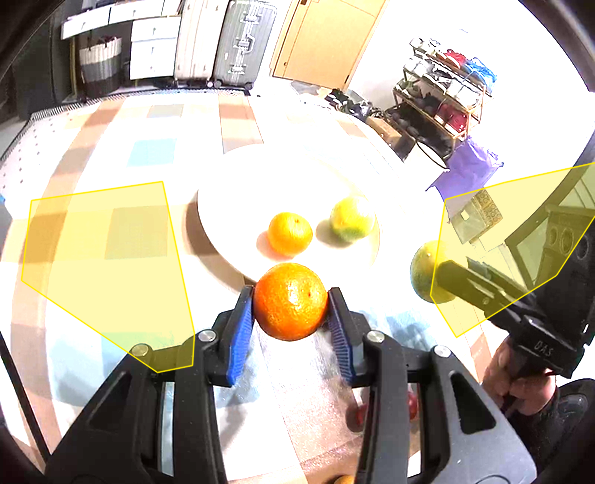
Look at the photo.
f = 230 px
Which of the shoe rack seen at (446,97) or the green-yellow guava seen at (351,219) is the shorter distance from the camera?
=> the green-yellow guava
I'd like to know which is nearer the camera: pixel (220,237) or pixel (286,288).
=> pixel (286,288)
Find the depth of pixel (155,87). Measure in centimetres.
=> around 120.6 centimeters
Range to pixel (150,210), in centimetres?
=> around 20.0 centimeters
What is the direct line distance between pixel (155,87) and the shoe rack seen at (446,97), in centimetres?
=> around 201.5 centimeters
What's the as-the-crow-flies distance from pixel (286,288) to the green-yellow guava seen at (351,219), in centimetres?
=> around 13.5 centimeters
